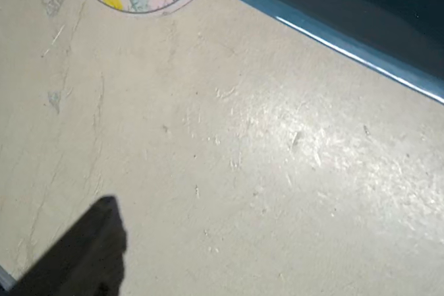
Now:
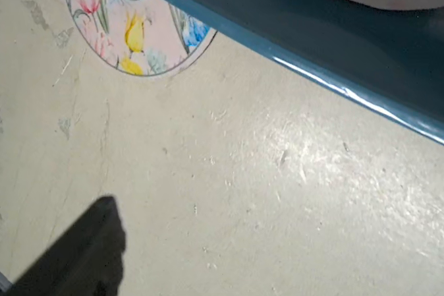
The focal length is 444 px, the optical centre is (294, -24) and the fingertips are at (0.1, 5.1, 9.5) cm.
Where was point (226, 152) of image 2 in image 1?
[233, 132]
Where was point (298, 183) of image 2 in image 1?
[311, 167]
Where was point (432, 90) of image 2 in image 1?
out of view
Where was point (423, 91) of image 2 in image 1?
out of view
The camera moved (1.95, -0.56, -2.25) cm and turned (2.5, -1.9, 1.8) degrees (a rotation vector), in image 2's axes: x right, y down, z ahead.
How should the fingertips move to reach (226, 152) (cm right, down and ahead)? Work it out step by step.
Same point in image 1: (233, 132)
Lens distortion: small
Corrected for the turn = (233, 132) rotated by (-2.5, 1.9, -1.8) degrees = (252, 155)
Parallax in x = 252 - 226 = 26 px
Pixels from centre = 252 - 294 = -42 px
Depth = (focal length * move right - pixels from centre * move ahead) / parallax = (444 * 1.95 - (-42) * (-2.25)) / 26 = (865.8 - 94.5) / 26 = 771.3 / 26 = 29.7 cm
Right of the camera: about -4.5 cm
Down from the camera: about 11.0 cm
From the fingertips = (right, down, depth) - fingertips = (-4.5, 11.0, 29.7) - (0.1, 5.1, 9.5) = (-4.6, 5.9, 20.2) cm
Would closing now pinch that exact spot? no
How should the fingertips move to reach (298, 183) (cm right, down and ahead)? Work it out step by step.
Same point in image 1: (311, 167)
Lens distortion: small
Corrected for the turn = (311, 167) rotated by (-2.5, 1.9, -1.8) degrees = (333, 190)
Parallax in x = 333 - 298 = 35 px
Pixels from centre = 333 - 294 = 39 px
Depth = (focal length * move right - pixels from centre * move ahead) / parallax = (444 * 1.95 - 39 * (-2.25)) / 35 = (865.8 - (-87.75)) / 35 = 953.55 / 35 = 27.2 cm
Right of the camera: about 0.2 cm
Down from the camera: about 11.9 cm
From the fingertips = (right, down, depth) - fingertips = (0.2, 11.9, 27.2) - (0.1, 5.1, 9.5) = (0.1, 6.8, 17.7) cm
Would closing now pinch that exact spot? no
